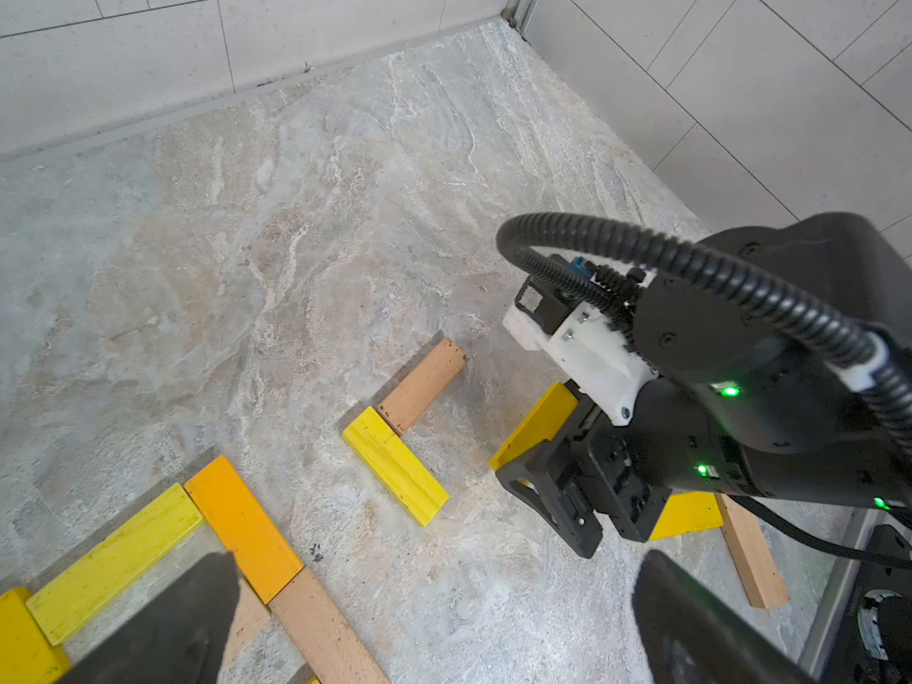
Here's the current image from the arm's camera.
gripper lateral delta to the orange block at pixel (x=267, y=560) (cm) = 11 left
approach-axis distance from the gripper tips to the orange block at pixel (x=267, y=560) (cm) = 11
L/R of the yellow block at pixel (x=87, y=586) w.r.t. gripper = left
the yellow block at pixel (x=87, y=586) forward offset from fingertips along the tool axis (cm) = 9
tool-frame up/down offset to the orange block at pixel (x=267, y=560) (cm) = 16 down
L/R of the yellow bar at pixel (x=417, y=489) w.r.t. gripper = left
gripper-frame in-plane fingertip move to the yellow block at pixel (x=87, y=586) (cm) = 20 left, 14 down
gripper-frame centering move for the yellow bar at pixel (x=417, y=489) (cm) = 1 left, 15 down
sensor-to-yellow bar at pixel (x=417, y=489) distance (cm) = 31
